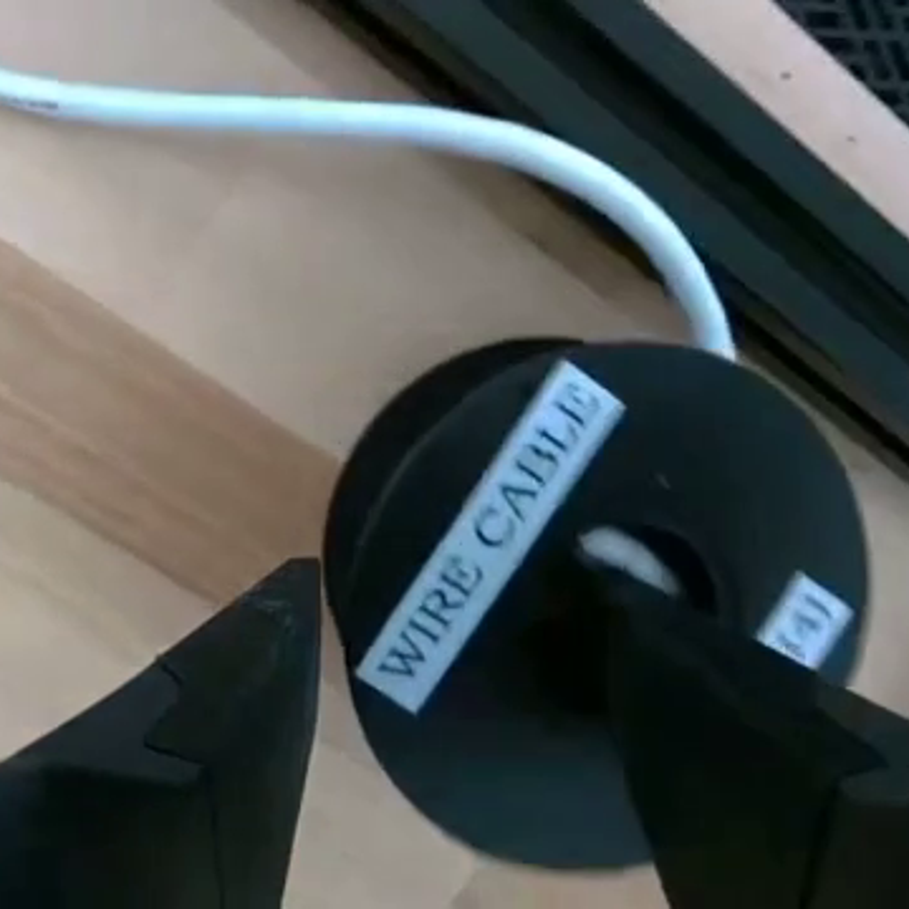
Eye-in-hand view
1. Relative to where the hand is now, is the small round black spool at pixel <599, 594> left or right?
right
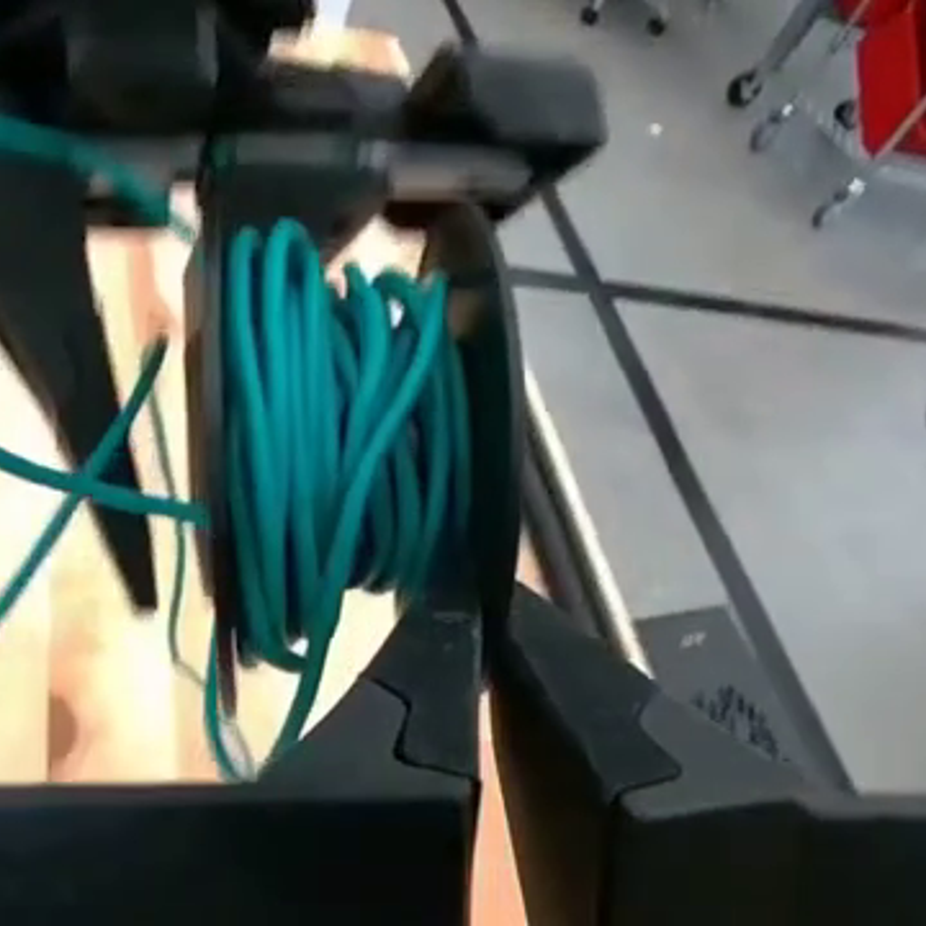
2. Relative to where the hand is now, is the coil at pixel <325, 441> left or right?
left
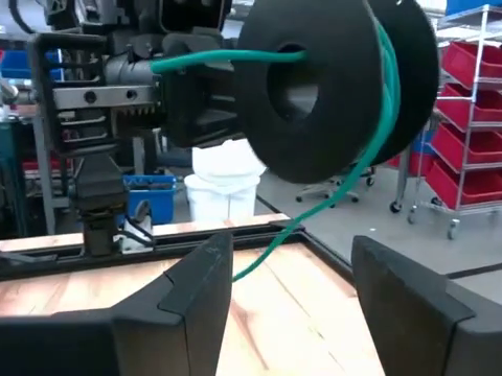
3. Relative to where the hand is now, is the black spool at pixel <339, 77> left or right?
right
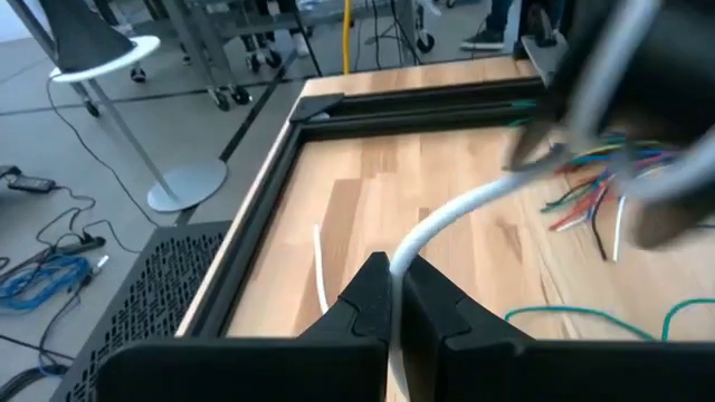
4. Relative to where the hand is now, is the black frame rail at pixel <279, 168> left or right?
left
